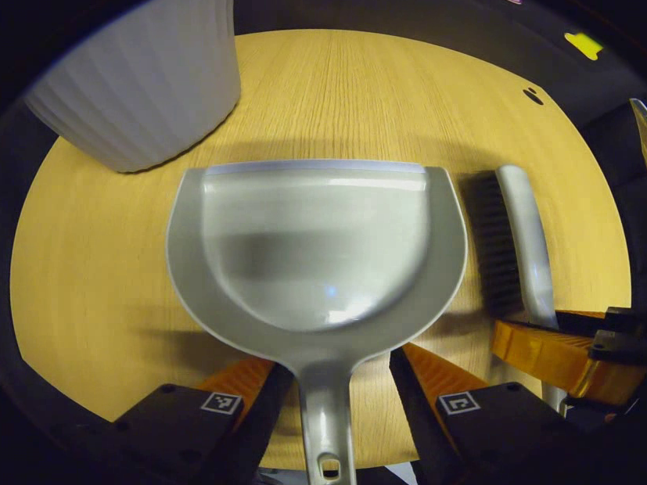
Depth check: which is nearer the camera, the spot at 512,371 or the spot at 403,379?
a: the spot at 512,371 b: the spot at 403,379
b
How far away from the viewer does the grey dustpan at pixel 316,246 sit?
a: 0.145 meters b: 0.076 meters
a
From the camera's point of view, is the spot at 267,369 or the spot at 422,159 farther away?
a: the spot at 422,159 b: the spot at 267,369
a
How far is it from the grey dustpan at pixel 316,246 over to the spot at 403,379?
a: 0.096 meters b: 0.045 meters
a
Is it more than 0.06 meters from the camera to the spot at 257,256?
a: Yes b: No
a
